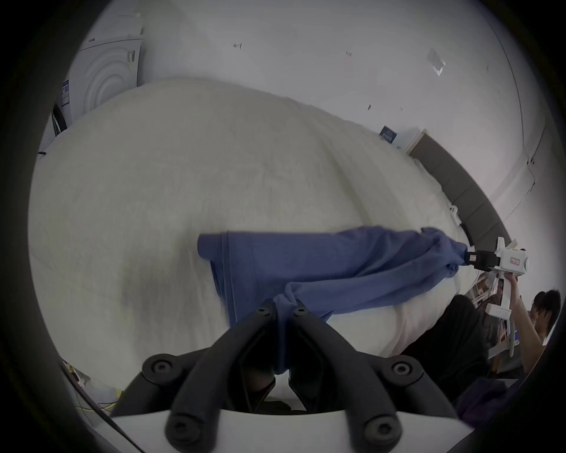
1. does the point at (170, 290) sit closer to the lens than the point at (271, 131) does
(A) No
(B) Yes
B
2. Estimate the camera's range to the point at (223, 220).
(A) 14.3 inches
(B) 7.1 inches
B
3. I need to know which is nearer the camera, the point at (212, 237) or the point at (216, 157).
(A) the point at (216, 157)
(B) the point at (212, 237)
B
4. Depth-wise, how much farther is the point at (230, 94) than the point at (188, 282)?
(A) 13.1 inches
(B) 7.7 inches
A
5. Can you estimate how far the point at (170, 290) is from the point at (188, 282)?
0.8 inches
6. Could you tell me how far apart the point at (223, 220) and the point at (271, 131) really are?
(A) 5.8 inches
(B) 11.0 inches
B
